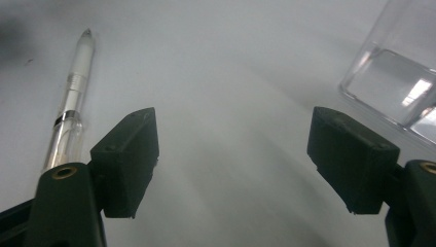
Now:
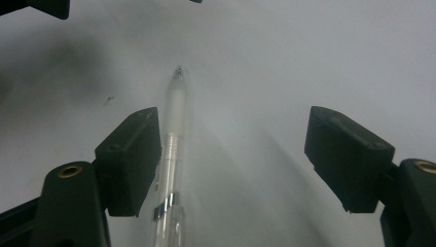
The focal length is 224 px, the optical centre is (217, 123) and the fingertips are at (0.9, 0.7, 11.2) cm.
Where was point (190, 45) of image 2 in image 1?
[101, 14]
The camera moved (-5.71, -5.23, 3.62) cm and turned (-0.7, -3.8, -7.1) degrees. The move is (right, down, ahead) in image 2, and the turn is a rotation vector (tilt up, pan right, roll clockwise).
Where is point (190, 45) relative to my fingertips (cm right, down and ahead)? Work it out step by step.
Match in image 1: (101, 14)
Lens distortion: small
Without the rotation = (101, 14) rotated by (0.7, 3.8, 7.1) degrees = (133, 2)
Shift in x = 133 − 190 = -57 px
Pixels from centre = 133 − 217 = -84 px
Depth = (focal length × move right − pixels from centre × move ahead) ÷ shift = (224 × (-5.71) − (-84) × 3.62) ÷ (-57) = (-1279.04 − (-304.08)) ÷ (-57) = -974.96 ÷ (-57) = 17.1 cm
Right of the camera = (x − centre x) × depth ÷ focal length = (190 − 217) × 17.1 ÷ 224 = -2.1 cm
Down from the camera = (y − centre y) × depth ÷ focal length = (45 − 123) × 17.1 ÷ 224 = -6.0 cm
From the fingertips = (right, down, depth) − fingertips = (-2.1, -6.0, 17.1) − (0.9, 0.7, 11.2) = (-3.0, -6.7, 5.9) cm
Would the fingertips close on that exact spot? no
